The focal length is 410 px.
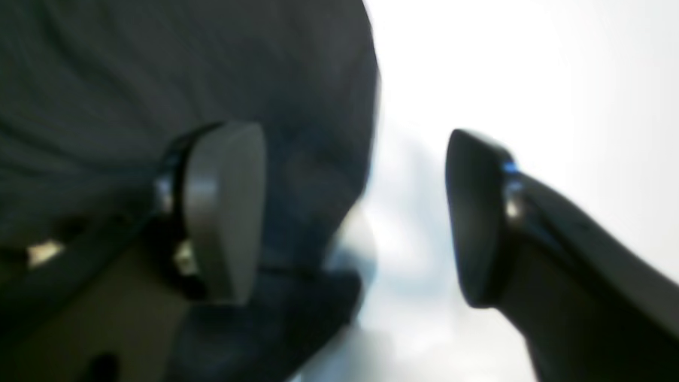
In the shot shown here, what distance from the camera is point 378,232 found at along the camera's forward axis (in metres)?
0.185

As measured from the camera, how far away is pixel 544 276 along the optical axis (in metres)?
0.075

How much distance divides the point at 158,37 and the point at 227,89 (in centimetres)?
4.0

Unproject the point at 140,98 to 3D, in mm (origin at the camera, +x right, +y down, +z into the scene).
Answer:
(-88, -41, 184)

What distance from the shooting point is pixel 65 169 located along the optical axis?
0.187 meters

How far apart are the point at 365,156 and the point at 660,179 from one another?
12.5 centimetres

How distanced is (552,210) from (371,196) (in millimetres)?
112

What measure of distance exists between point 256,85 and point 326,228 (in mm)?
70

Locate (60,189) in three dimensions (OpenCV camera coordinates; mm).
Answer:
(-124, -1, 186)

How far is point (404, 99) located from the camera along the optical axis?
187mm

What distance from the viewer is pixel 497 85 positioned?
18.2 centimetres

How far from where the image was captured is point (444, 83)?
0.186 metres

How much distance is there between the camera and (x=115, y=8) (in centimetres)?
18.6

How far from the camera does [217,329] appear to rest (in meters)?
0.189

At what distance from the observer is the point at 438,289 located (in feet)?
0.588

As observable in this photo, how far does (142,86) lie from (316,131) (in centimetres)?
7.9

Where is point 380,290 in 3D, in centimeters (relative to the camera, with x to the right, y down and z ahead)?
(1.9, 4.4, 18.3)

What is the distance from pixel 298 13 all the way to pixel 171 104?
0.071 metres
